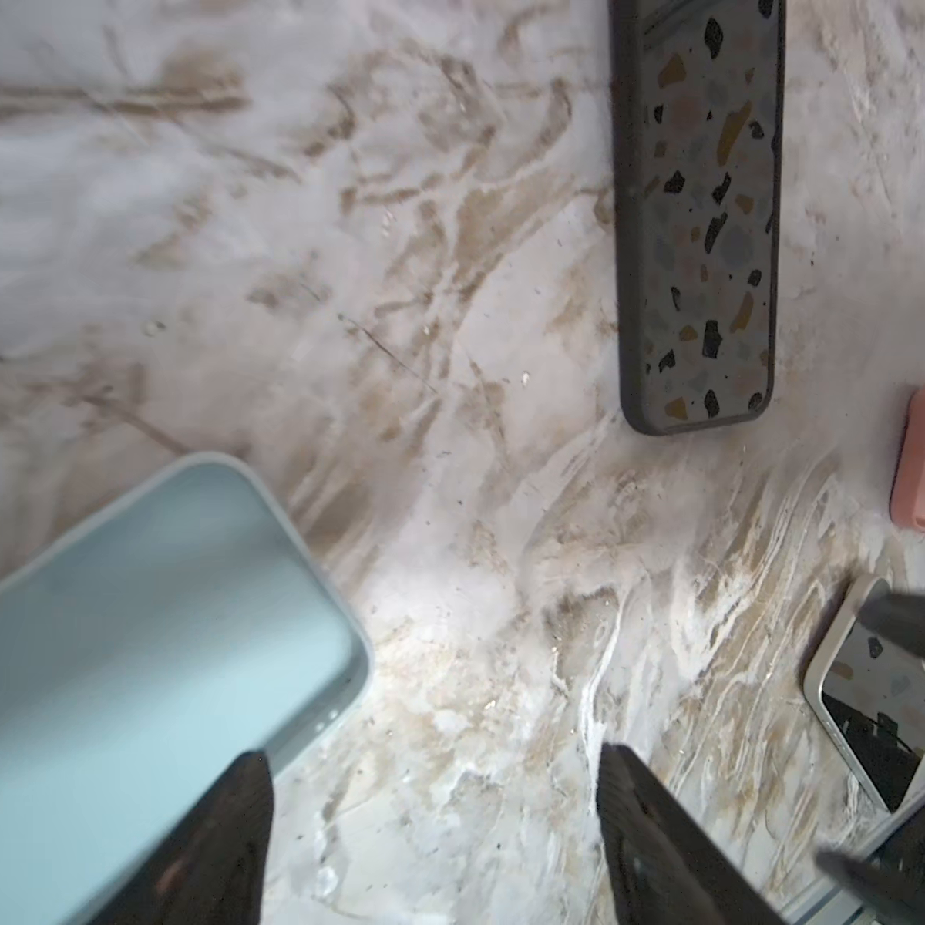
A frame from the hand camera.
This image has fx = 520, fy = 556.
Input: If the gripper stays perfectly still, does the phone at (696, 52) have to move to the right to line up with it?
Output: no
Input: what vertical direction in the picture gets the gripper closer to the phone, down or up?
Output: up
